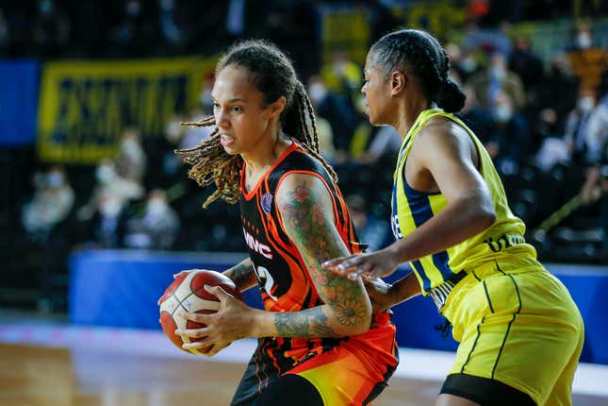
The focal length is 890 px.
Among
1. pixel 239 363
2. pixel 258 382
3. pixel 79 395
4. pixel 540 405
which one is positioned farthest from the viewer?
pixel 239 363

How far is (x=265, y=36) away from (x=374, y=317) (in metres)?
10.6

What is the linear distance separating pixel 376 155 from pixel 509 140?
5.41ft

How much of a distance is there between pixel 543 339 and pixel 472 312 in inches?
8.3

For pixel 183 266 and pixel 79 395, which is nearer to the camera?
pixel 79 395

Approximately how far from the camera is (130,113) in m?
14.5

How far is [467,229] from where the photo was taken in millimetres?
2238

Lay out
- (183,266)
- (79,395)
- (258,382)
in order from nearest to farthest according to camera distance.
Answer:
(258,382) < (79,395) < (183,266)

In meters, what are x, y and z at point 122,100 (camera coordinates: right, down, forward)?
(-3.00, -1.69, 14.62)

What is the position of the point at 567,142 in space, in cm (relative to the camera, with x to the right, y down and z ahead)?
(268, -62, 899)

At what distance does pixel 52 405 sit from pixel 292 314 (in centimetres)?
319

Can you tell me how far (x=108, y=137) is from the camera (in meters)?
14.6

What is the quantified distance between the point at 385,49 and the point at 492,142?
21.8 ft

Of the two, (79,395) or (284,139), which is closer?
(284,139)

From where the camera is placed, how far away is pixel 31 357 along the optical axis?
7551 millimetres

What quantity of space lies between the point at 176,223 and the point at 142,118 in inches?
144

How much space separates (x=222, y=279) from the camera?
9.84 ft

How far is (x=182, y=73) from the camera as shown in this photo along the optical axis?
14.0 meters

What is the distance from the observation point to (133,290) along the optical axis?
9398mm

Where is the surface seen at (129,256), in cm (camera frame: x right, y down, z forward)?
(-188, 58, 957)

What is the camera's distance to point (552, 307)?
2557 mm

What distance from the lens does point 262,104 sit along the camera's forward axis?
2896mm

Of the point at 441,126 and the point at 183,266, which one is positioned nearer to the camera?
the point at 441,126
